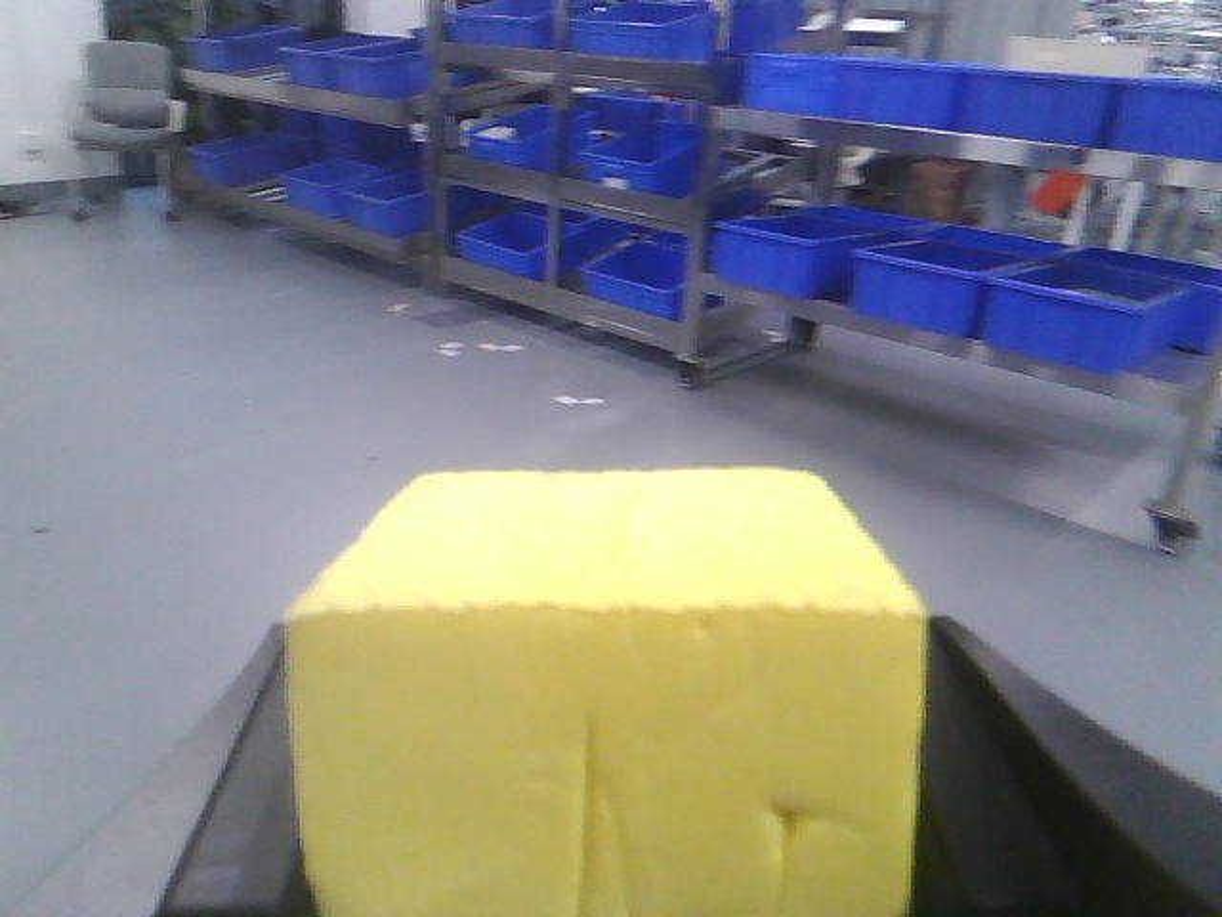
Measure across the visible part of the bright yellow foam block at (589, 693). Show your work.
Actual size ≈ 5.5 cm
Endpoints: (291, 693), (923, 693)
Size in pixels = 923 - 291 = 632 px
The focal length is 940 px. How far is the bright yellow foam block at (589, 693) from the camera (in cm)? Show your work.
Distance = focal length × actual size / size in pixels = 940 × 5.5 / 632 = 8.2 cm
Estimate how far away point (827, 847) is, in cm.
8.4
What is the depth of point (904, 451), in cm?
223.6
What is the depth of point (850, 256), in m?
2.280
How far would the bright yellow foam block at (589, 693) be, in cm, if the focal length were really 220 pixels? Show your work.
Distance = focal length × actual size / size in pixels = 220 × 5.5 / 632 = 1.9 cm
